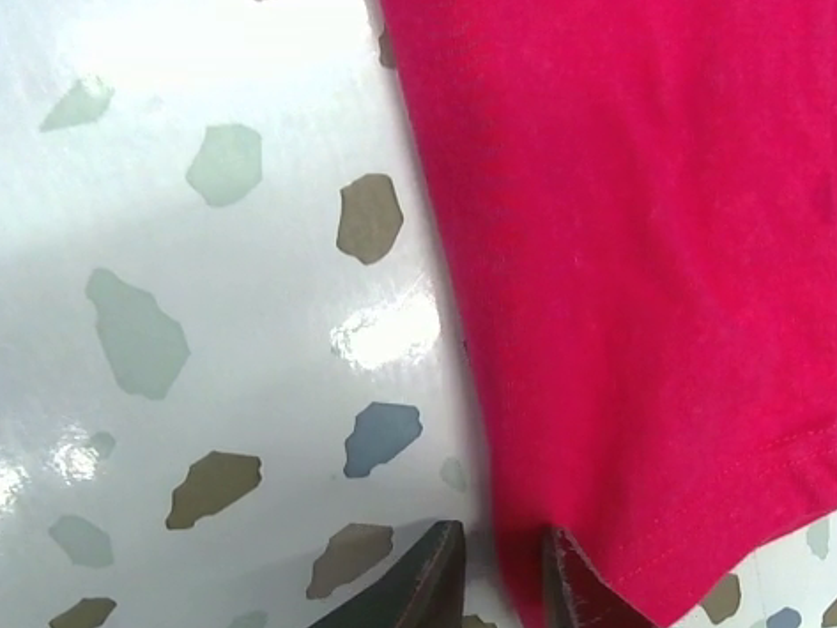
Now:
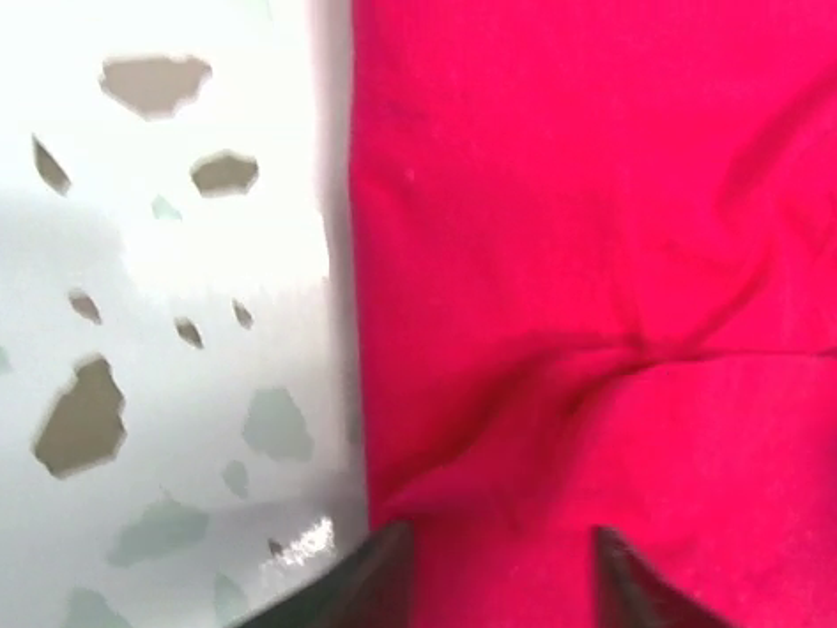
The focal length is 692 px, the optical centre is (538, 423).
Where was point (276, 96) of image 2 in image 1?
out of view
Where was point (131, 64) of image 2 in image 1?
out of view
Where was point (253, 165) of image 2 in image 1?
out of view
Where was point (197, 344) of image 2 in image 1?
out of view
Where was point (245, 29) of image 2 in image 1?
out of view
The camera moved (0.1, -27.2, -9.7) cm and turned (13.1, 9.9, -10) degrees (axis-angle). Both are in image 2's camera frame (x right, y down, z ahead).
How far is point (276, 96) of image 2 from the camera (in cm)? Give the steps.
Match in image 1: out of view, so can't triangulate
Depth ≈ 15.1 cm
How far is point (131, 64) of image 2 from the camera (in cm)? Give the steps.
Match in image 1: out of view, so can't triangulate
Depth ≈ 13.5 cm
